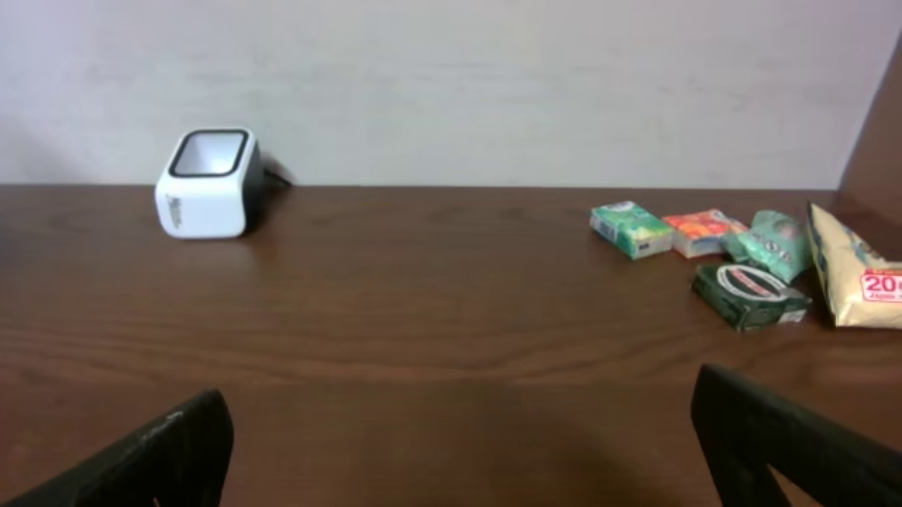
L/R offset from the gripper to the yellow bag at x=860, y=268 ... right by 13 in
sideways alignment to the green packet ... right by 7 in
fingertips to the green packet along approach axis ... 14 in
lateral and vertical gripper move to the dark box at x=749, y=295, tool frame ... right by 10 in, down by 5 in
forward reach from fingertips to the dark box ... 10 in
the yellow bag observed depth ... 15 in
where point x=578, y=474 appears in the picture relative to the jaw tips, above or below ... below
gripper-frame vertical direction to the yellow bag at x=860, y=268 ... down
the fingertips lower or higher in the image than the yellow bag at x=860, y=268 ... lower
